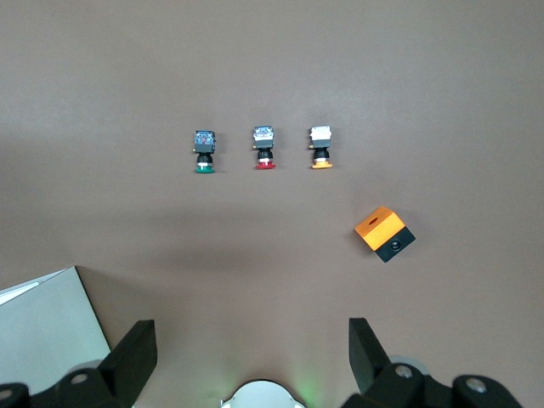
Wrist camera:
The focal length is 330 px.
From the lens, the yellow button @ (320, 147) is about 616 mm away.
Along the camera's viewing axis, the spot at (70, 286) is 654 mm out.
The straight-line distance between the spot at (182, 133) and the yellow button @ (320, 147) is 269 mm.
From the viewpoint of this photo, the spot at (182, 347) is 716 mm away.
